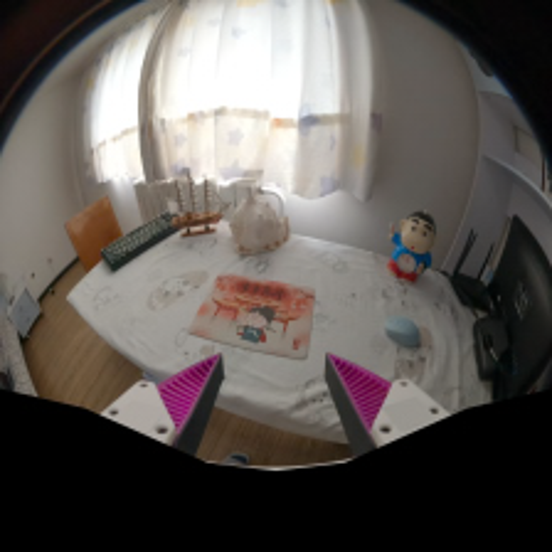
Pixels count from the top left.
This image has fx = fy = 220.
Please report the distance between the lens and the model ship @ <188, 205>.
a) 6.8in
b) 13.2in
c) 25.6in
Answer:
c)
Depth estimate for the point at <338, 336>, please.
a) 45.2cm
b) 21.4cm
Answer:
a)
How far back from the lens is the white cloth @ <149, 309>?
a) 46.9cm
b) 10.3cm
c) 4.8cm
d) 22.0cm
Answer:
a)
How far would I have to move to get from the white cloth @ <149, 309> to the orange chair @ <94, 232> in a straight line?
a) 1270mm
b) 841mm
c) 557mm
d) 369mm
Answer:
b)
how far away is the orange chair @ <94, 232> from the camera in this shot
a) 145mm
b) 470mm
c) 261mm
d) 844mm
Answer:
d)
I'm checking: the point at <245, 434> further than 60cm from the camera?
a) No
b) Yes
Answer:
b)
